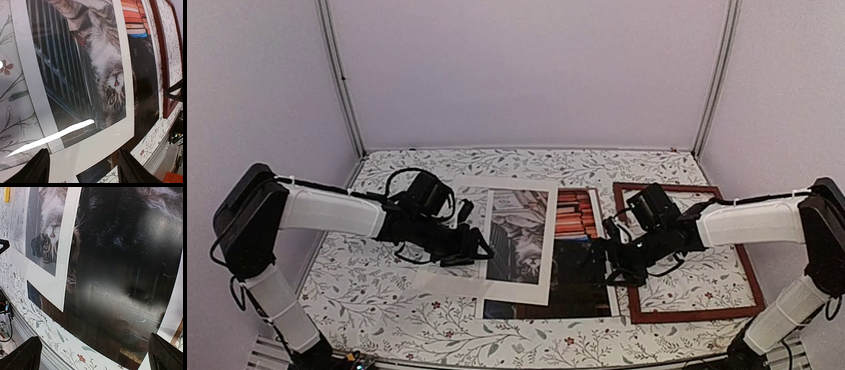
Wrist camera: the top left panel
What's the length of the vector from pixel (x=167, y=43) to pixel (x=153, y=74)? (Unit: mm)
Best guess: 185 millimeters.
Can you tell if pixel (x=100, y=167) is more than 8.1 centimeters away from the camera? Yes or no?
Yes.
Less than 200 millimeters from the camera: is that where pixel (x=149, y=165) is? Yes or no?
No.
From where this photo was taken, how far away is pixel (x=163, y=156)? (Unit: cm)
About 42.9 centimeters.
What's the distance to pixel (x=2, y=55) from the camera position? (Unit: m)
About 0.091 meters from the camera.
